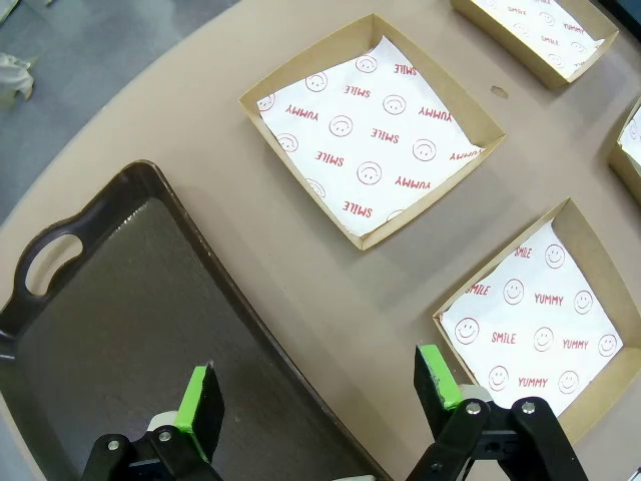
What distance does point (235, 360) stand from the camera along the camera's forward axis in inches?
9.43

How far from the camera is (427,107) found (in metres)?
0.256

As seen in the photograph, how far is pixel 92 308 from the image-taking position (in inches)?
10.22

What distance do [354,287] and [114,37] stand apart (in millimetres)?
1547

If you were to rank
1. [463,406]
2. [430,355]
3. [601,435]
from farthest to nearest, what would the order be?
[601,435]
[430,355]
[463,406]

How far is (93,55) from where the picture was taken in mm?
1167

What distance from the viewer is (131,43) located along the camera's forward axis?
1134 millimetres

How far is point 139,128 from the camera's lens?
0.285m

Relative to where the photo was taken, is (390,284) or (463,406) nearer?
(463,406)

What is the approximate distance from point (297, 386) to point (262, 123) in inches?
7.43

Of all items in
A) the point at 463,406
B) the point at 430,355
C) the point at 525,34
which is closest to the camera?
the point at 463,406

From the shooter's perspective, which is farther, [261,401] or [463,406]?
[261,401]

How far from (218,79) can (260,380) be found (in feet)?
0.803

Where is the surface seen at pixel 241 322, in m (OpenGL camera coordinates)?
(-0.054, -0.053, -0.243)

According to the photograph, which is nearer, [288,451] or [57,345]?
[288,451]

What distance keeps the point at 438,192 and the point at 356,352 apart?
0.396 feet

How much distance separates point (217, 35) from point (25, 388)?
0.396 meters

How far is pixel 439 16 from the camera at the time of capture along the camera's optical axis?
27.2 centimetres

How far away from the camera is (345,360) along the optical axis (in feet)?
0.776

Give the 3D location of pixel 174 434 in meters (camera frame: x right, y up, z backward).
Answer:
(-0.042, -0.055, -0.090)

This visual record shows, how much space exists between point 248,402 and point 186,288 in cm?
9.3

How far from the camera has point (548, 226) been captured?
0.768ft

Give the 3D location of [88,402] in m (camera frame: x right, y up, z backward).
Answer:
(-0.199, -0.135, -0.247)
